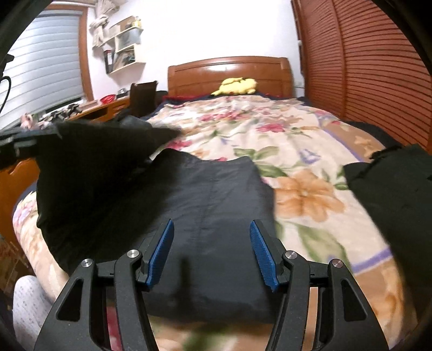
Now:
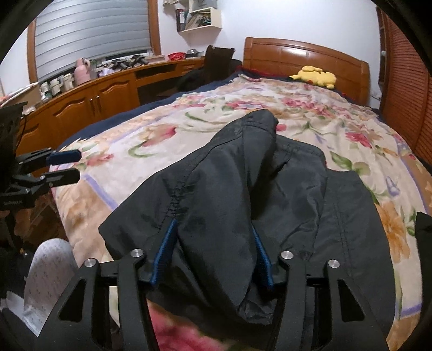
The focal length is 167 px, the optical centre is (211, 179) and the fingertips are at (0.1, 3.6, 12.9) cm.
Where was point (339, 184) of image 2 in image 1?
[219, 170]
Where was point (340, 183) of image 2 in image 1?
[220, 169]
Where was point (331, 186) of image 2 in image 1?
[208, 174]
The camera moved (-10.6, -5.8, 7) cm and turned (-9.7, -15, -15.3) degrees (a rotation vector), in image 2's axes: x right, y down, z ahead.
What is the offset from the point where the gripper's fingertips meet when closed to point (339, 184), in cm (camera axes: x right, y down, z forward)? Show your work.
Same point in image 1: (219, 170)
Lens distortion: too large to triangulate
Depth ≈ 22.1 cm
Right of the camera ≈ 21.9 cm
Down from the camera ≈ 0.9 cm
From the fingertips = (right, down, depth) − fingertips = (21.9, 0.9, 22.1) − (0.1, 3.6, 12.9) = (21.8, -2.7, 9.2) cm
Between the fingers? no
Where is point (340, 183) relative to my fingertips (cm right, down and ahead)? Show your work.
Same point in image 1: (220, 169)
Lens distortion: too large to triangulate
Depth ≈ 22.5 cm
Right of the camera ≈ 22.4 cm
Down from the camera ≈ 0.7 cm
From the fingertips = (right, down, depth) − fingertips = (22.4, 0.7, 22.5) − (0.1, 3.6, 12.9) = (22.3, -2.9, 9.6) cm
Between the fingers? no
